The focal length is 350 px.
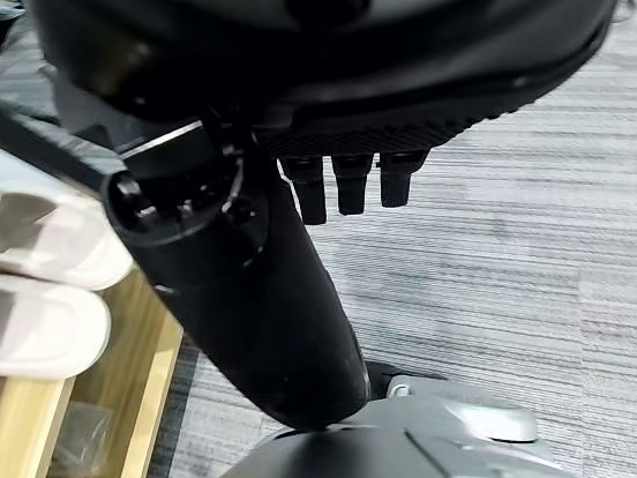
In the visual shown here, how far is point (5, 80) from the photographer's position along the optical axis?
0.93 metres

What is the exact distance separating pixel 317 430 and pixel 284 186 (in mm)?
83

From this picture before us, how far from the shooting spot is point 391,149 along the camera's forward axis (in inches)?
2.80

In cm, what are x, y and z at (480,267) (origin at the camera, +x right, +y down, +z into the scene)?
(27.5, 4.8, 59.4)

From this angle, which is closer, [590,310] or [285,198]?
[285,198]

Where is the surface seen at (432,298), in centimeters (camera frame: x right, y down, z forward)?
(19.3, 10.1, 59.1)

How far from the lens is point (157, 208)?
6.3cm

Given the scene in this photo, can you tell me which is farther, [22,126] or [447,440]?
[22,126]

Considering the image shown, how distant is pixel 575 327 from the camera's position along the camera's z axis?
0.54 metres

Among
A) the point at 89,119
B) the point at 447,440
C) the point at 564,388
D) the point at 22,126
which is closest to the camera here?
the point at 89,119

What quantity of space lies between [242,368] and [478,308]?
0.57 m

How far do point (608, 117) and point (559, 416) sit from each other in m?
0.52

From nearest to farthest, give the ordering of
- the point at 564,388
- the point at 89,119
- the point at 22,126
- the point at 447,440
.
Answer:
the point at 89,119
the point at 447,440
the point at 22,126
the point at 564,388

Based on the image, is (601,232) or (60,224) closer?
(60,224)

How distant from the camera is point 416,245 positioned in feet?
2.05

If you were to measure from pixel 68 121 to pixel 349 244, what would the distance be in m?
0.60

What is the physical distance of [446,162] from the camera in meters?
0.67

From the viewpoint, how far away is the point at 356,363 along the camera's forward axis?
0.340 ft

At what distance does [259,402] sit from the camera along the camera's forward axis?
3.56 inches

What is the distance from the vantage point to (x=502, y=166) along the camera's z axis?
643mm

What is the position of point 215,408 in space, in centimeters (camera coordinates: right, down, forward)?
(-17.8, 29.2, 59.4)

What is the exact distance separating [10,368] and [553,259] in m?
0.74

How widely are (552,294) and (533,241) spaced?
0.298ft
